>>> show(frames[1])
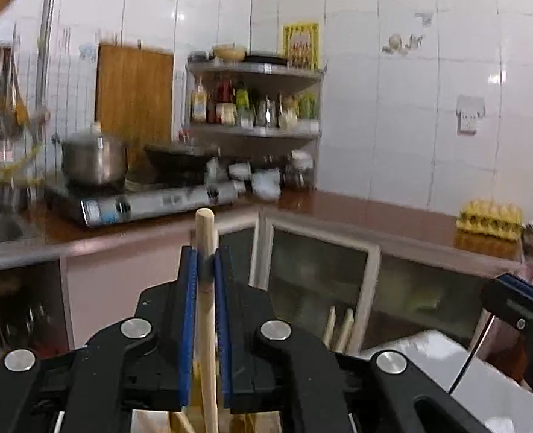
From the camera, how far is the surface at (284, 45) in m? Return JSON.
{"value_m": 2.06}
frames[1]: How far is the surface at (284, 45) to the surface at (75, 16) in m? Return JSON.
{"value_m": 1.24}
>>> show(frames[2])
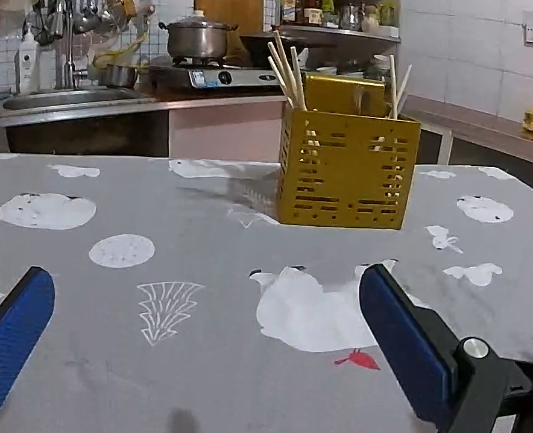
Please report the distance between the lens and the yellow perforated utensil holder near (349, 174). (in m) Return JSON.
{"value_m": 0.41}
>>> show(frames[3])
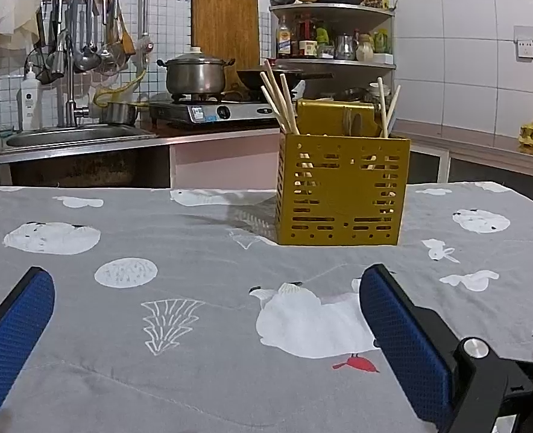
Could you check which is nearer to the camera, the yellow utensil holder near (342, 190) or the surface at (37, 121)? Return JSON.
{"value": "yellow utensil holder near (342, 190)"}
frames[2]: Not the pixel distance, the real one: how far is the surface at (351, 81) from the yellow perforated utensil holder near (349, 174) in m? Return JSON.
{"value_m": 0.13}
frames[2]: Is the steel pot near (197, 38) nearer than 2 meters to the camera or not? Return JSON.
{"value": true}
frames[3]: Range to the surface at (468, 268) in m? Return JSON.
{"value_m": 0.38}
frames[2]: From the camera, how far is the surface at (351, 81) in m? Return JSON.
{"value_m": 0.44}
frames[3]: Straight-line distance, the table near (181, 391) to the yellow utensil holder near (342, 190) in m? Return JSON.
{"value_m": 0.29}
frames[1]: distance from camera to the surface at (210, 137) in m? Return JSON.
{"value_m": 2.05}
